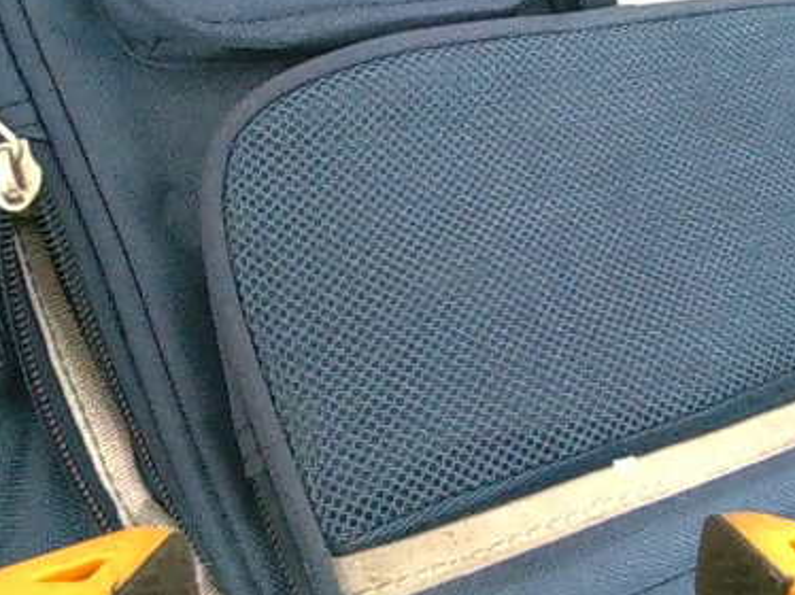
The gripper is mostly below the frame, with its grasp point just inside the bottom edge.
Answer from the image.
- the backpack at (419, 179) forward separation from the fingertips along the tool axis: 0.091m
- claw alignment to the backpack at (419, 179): left by 0.006m, up by 0.012m
